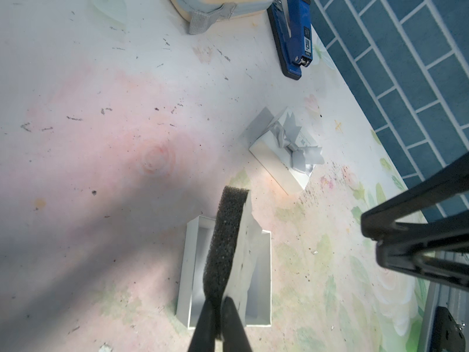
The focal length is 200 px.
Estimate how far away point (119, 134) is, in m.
0.167
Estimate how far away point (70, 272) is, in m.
0.131
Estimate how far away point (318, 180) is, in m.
0.282
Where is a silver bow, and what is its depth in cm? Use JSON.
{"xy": [305, 155], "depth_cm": 23.7}
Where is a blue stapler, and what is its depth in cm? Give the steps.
Position in the image: (294, 45)
Endpoints: (274, 40), (311, 39)
Size in the image = √((311 − 274)² + (40 − 39)²) = 37 px
True size ≈ 5.4 cm
Depth = focal length × true size / size in the image = 200 × 5.4 / 37 = 29.2 cm
